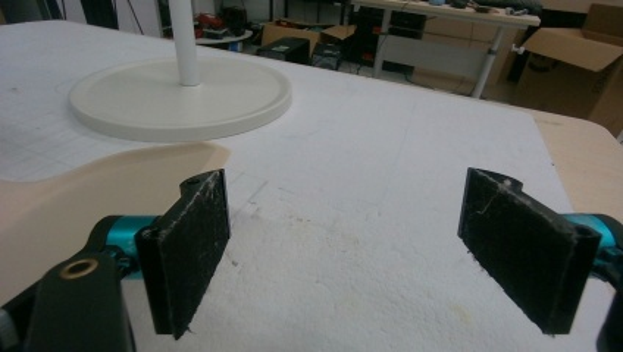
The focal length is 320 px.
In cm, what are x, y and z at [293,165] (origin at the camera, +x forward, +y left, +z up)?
(23.3, 1.3, 0.8)

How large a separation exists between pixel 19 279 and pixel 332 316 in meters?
0.131

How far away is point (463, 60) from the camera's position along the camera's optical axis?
169.1 cm

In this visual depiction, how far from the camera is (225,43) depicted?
266.7 cm

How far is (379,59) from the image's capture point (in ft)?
6.101

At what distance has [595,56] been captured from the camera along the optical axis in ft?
4.815

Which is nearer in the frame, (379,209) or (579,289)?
(579,289)

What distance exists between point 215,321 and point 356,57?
112.22 inches

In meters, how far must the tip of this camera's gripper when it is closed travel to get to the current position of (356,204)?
0.091

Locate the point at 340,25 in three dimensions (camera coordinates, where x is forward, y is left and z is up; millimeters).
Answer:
(2652, -241, 1251)

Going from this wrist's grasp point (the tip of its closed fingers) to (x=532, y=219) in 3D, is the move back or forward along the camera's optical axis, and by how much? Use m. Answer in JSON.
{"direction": "back", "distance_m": 0.043}

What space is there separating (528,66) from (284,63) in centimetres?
200.5

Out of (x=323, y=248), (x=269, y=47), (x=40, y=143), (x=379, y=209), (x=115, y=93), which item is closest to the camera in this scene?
(x=323, y=248)

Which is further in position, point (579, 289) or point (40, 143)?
point (40, 143)

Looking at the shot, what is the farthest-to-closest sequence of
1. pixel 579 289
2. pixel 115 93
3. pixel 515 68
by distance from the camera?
pixel 515 68, pixel 115 93, pixel 579 289

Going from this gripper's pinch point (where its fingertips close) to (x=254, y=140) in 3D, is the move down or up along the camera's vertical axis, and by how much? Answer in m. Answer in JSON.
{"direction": "up", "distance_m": 0.035}

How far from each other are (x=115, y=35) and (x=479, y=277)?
24.02 inches

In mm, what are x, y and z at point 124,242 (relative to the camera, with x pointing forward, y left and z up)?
(71, 42, -15)

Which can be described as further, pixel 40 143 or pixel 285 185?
pixel 40 143

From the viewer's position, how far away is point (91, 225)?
0.559 ft

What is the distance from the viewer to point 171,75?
342 millimetres

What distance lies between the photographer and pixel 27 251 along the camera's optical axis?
152mm

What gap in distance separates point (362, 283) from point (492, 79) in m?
2.345

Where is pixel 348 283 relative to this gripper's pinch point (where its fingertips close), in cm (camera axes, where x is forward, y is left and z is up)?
(3.8, -0.9, -4.5)

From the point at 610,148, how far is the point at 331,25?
2739mm

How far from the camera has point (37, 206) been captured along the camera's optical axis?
0.589ft

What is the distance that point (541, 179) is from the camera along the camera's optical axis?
0.239 m
